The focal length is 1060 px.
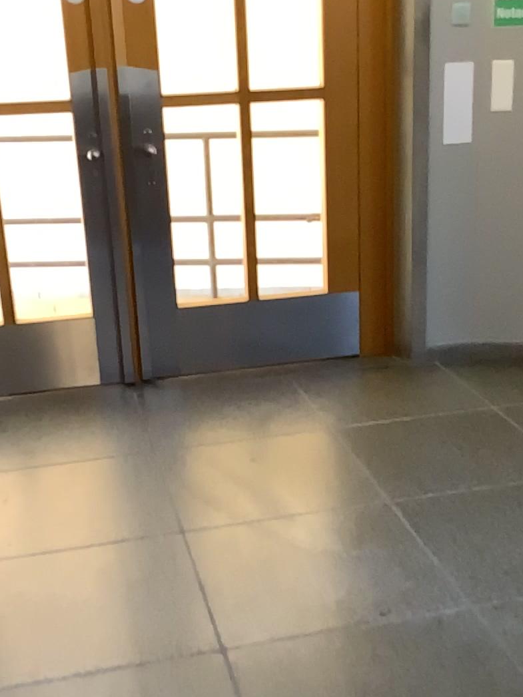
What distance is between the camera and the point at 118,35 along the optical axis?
13.9 feet

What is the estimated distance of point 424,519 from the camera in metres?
3.33

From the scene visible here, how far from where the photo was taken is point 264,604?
2.89 meters

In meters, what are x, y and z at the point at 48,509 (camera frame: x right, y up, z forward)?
(-0.70, -0.53, 3.51)

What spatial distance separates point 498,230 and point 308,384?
3.60ft

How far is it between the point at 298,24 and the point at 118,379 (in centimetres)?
169

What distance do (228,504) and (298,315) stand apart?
1482 millimetres

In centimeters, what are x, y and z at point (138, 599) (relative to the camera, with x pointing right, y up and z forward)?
(-34, -70, 294)

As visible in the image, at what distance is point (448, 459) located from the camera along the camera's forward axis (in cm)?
375

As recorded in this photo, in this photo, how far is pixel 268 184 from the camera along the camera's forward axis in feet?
15.1

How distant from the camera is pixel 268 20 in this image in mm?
4393

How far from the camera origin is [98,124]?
4358mm

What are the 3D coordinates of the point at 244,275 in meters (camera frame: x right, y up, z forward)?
(-0.08, 0.32, 4.69)

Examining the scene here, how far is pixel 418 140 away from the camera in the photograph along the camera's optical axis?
4.59m

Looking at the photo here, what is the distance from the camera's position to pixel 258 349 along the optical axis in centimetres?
480

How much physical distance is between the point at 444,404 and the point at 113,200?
1.61 metres
